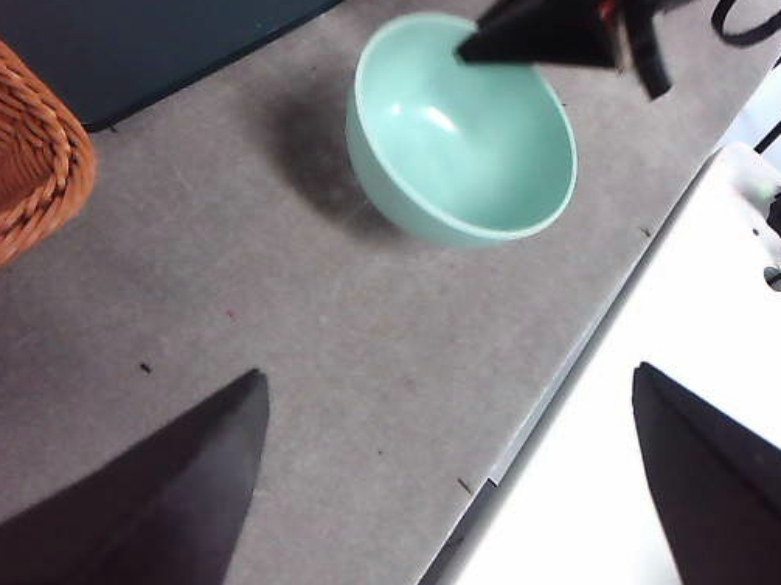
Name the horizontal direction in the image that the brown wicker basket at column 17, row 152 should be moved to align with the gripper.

right

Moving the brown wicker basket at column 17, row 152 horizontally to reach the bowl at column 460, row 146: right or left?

right

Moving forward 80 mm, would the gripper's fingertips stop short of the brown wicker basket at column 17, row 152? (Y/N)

Y

